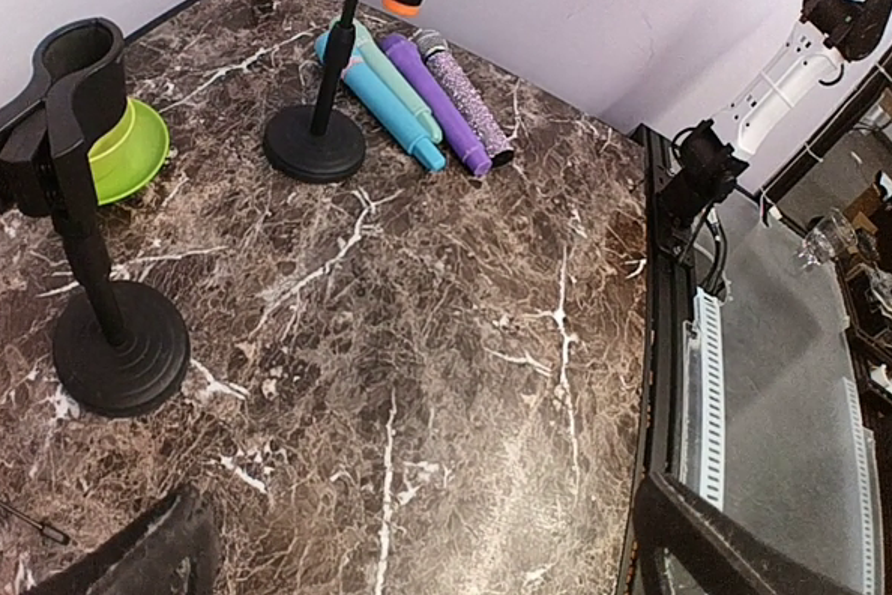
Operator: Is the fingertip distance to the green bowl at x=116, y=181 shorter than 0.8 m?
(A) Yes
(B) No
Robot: (A)
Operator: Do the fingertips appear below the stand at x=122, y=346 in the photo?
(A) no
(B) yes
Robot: (B)
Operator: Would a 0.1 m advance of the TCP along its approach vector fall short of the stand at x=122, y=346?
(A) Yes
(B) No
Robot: (A)
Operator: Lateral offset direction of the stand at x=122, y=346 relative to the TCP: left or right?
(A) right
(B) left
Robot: (B)
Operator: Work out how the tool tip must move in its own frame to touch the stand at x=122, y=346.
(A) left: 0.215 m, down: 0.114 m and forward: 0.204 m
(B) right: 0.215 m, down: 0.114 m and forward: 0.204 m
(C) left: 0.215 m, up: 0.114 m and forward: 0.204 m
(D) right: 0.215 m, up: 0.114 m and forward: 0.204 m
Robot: (A)
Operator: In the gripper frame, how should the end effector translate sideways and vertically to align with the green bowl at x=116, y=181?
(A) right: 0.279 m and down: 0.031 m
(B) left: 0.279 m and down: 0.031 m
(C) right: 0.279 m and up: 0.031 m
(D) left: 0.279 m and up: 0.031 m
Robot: (B)
